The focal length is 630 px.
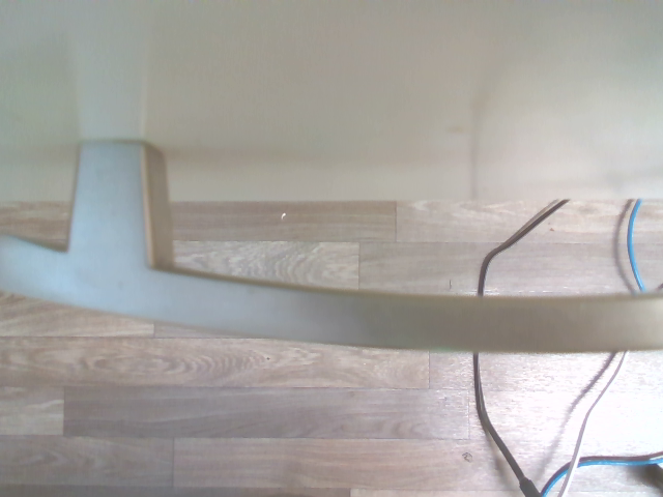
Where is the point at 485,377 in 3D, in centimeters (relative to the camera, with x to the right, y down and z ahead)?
(20.2, 17.9, 83.7)

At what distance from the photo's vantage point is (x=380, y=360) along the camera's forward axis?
0.839 metres

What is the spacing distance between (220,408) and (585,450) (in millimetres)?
485

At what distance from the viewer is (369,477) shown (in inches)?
32.82

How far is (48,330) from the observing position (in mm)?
845

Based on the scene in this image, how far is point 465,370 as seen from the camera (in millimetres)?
838

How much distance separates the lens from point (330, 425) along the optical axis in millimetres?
836

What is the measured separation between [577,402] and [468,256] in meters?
0.238

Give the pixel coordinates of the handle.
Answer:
(310, 310)

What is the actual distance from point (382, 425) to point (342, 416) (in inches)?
2.15

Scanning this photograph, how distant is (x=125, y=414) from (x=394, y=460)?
14.19 inches

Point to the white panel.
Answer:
(310, 83)

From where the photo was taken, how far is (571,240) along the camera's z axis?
841mm

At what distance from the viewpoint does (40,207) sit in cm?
84.9

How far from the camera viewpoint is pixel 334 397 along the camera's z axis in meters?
0.838

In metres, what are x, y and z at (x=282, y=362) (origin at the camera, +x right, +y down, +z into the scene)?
(-0.068, 0.161, 0.840)
